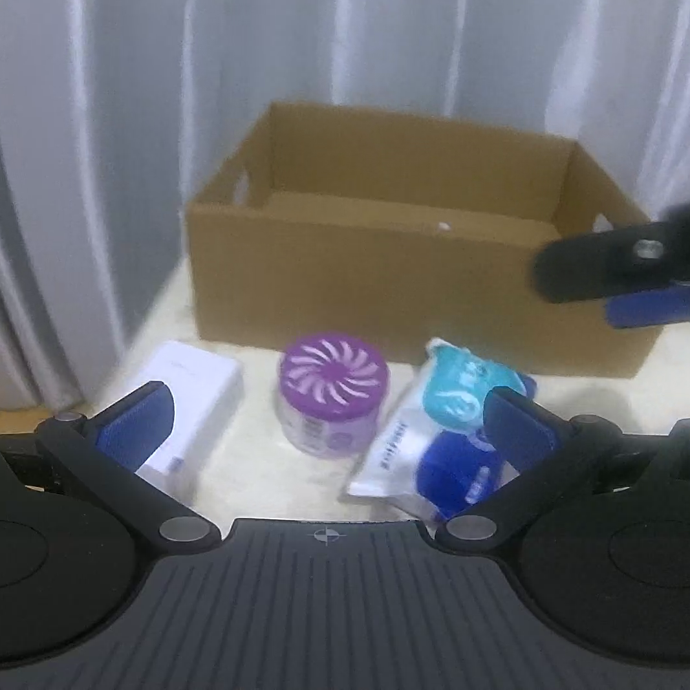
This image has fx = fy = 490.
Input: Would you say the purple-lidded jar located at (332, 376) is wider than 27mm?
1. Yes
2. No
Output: 1
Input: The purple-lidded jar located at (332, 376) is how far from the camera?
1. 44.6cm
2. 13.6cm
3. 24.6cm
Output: 3
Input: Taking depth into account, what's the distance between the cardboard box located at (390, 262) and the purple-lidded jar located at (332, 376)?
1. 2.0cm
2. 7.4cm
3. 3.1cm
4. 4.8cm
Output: 2
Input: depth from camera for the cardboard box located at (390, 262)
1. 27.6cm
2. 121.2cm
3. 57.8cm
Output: 1
